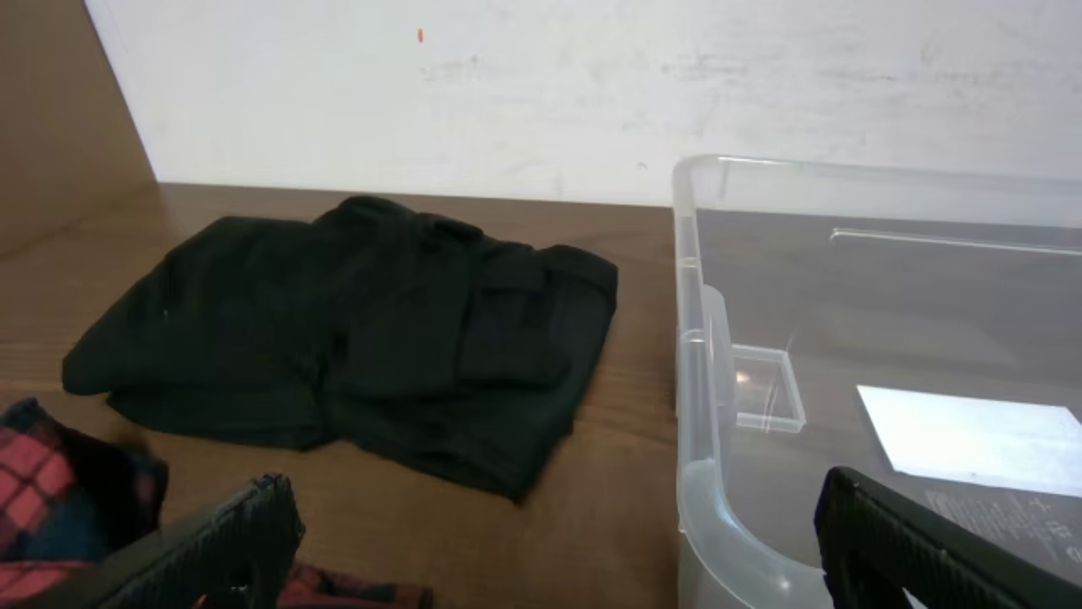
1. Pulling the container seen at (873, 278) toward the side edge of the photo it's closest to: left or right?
right
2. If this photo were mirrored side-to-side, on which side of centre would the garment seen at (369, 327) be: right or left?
right
